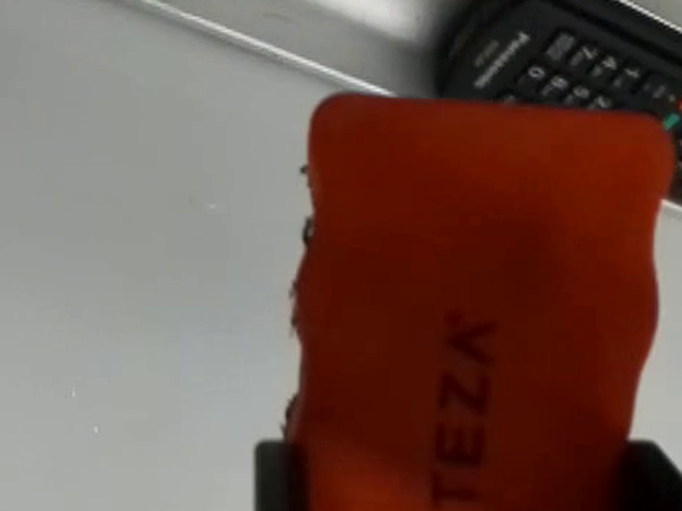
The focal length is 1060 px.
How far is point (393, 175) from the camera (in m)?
0.155
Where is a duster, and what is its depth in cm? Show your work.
Location: (480, 243)
Edges: (297, 405), (627, 431)
Size in the image = √((627 - 297)² + (431 - 405)²) = 331 px
Actual size ≈ 4.9 cm
Depth = focal length × actual size / size in the image = 1060 × 4.9 / 331 = 15.7 cm
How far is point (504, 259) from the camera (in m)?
0.155
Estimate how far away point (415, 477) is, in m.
0.156
